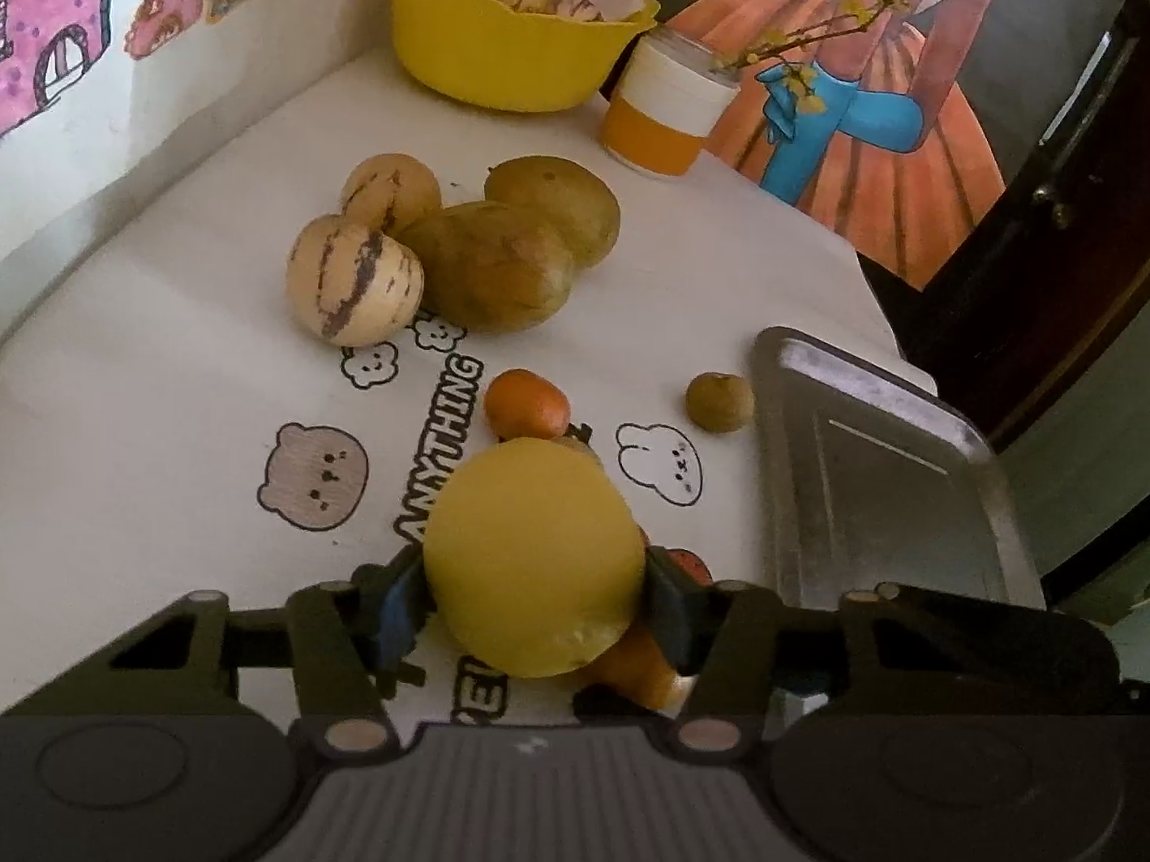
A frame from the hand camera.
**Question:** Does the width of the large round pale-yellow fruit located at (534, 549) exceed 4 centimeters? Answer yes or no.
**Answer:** yes

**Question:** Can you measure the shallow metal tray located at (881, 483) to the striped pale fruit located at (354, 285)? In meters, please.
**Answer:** roughly 0.272 meters

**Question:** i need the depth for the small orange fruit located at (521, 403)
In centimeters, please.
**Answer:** roughly 19.8 centimeters

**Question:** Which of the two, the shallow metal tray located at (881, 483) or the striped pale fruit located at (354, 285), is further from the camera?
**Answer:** the shallow metal tray

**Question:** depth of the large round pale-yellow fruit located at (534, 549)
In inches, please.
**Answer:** roughly 5.0 inches

